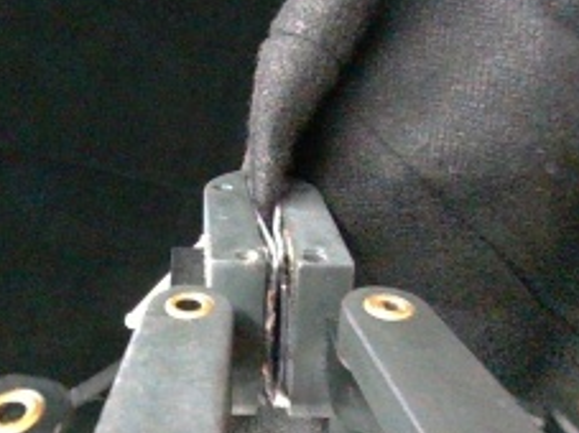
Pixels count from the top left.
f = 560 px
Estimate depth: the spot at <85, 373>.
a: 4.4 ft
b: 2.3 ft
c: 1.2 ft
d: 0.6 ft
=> a
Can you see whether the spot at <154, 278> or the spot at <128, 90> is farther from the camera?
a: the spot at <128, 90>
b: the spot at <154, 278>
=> b
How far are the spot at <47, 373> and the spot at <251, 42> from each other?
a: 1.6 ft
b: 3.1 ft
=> b
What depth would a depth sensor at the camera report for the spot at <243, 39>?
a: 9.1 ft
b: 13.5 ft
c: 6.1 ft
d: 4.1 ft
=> d
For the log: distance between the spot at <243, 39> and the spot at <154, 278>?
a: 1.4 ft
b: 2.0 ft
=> b
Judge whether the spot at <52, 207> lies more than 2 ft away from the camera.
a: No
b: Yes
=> b
